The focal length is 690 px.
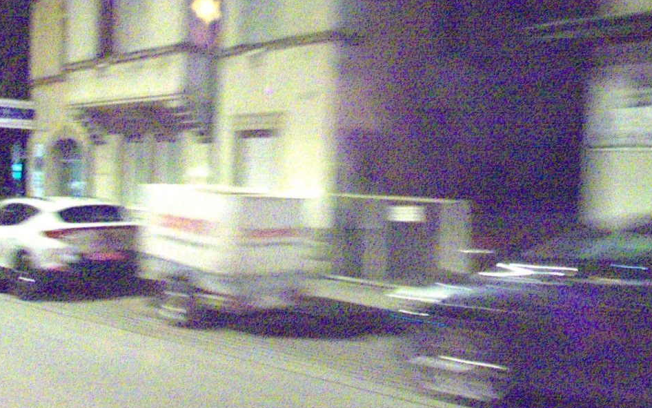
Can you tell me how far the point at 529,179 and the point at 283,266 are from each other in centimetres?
1025

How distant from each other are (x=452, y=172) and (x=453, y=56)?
2359mm

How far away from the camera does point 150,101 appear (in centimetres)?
1412

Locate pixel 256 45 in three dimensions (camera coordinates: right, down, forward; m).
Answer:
(-1.32, -2.96, 13.23)

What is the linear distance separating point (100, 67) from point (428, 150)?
24.7 feet

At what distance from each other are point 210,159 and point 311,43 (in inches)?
134

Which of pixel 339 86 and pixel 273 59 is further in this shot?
pixel 273 59

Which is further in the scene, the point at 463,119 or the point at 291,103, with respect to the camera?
the point at 463,119

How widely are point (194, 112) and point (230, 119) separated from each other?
28.8 inches

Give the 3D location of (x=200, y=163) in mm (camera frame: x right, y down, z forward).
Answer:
(-2558, -800, 14311)

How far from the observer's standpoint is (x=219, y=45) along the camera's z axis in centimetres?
1377

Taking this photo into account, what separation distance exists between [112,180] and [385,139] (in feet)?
24.3

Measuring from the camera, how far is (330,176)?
11.7 meters

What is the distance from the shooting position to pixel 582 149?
1875 centimetres

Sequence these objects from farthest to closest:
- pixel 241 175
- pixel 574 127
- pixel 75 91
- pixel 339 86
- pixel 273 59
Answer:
pixel 574 127 > pixel 75 91 > pixel 241 175 > pixel 273 59 > pixel 339 86

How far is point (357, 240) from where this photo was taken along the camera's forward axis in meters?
12.0

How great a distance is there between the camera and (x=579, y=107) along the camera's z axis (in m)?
17.7

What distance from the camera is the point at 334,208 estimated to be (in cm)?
1167

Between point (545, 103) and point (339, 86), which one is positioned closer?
point (339, 86)

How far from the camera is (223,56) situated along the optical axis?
1363cm

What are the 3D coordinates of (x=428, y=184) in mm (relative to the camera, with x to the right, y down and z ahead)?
(2083, -376, 13738)

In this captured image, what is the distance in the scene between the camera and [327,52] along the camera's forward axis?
1174 cm

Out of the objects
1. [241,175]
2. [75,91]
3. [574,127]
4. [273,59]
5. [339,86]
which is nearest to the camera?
[339,86]
